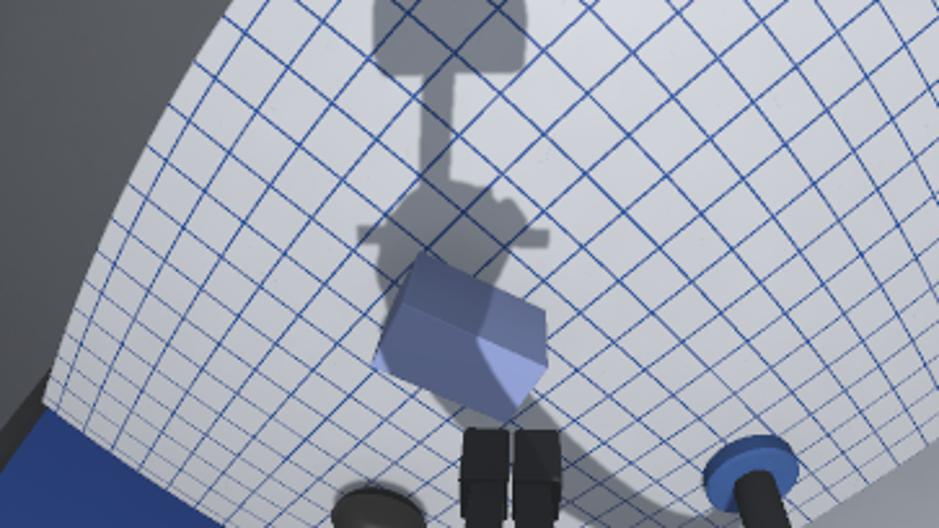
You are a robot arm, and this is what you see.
- Operator question: is the block at (464, 340) to the gripper's left in this view?
- yes
- After a 10 centimetres push forward along its pointing axis, is the end effector still shy of the block at (464, 340)?
- yes
- How far forward is the spot at pixel (376, 192), measured from the fingertips along where the gripper points? Roughly is fine. Spell it out.
- twenty-eight centimetres
- I need the distance from the fingertips to the spot at pixel (495, 330). Roughly is fine. Spell it out.
- twenty-six centimetres
